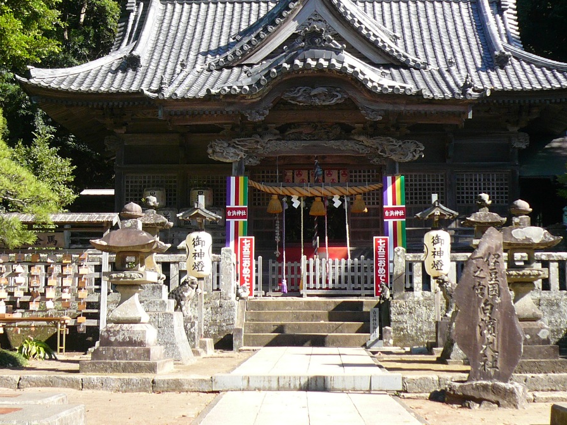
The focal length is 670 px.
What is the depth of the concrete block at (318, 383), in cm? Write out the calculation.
Endpoints: (306, 389), (327, 389)
True size: about 26.4 cm
Size in pixels = 327 - 306 = 21 px
Depth = focal length * true size / size in pixels = 670 * 26.4 / 21 = 842.3 cm
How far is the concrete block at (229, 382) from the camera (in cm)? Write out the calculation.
Endpoints: (211, 383), (242, 382)
True size: about 38.1 cm
Size in pixels = sqrt((242 - 211)^2 + (383 - 382)^2) = 31 px
Depth = focal length * true size / size in pixels = 670 * 38.1 / 31 = 823.5 cm
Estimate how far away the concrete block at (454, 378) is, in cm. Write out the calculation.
Endpoints: (438, 386), (465, 375)
True size: about 35.3 cm
Size in pixels = sqrt((465 - 438)^2 + (386 - 375)^2) = 29 px
Depth = focal length * true size / size in pixels = 670 * 35.3 / 29 = 815.6 cm
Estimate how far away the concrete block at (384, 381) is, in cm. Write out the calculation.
Endpoints: (370, 383), (402, 383)
True size: about 38.9 cm
Size in pixels = 402 - 370 = 32 px
Depth = focal length * true size / size in pixels = 670 * 38.9 / 32 = 814.5 cm
